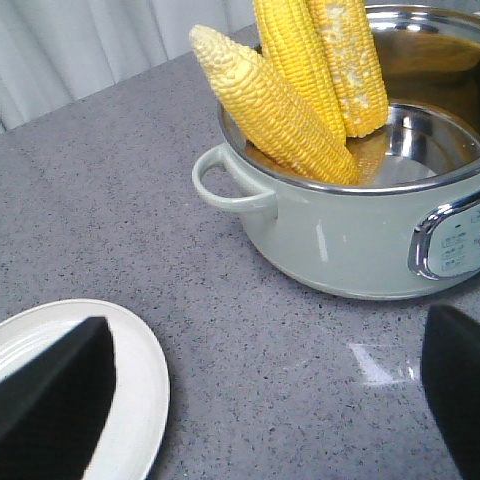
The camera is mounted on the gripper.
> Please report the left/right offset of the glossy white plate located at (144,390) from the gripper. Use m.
About 0.087 m left.
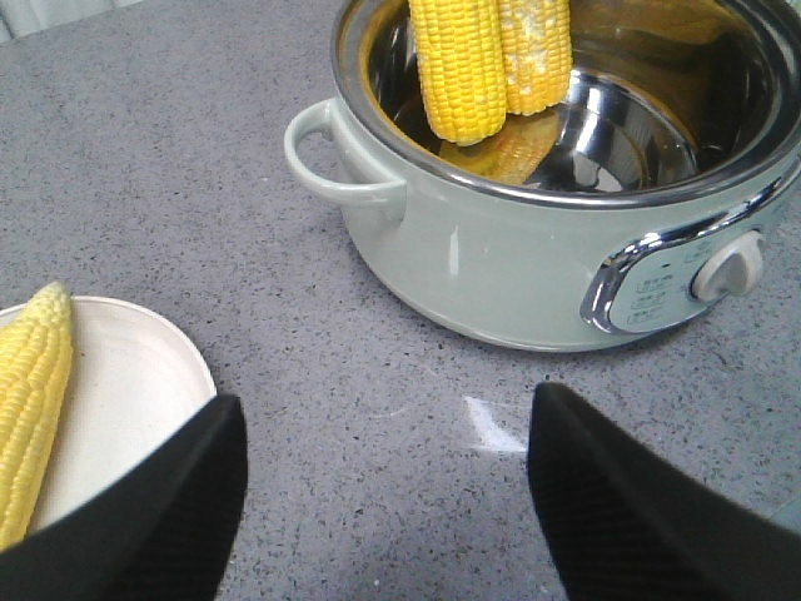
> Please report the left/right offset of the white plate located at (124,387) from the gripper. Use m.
About 0.142 m left.
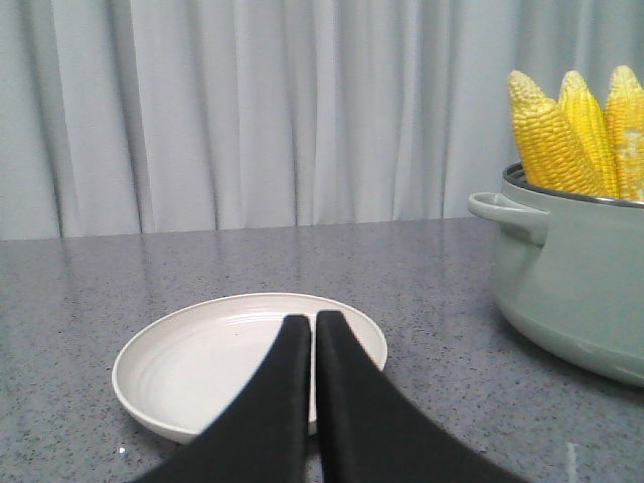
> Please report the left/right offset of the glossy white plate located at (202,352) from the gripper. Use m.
About 0.083 m left.
